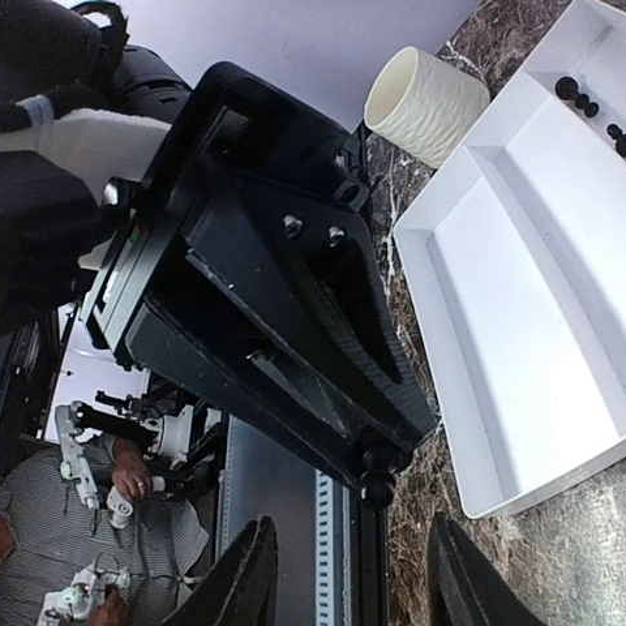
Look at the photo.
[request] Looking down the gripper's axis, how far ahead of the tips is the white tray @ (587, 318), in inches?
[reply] Depth-wise, along the approach, the white tray @ (587, 318) lies in front of the fingers by 6.0 inches.
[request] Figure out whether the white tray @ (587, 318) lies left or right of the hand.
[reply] In this image, the white tray @ (587, 318) sits on the gripper's right.
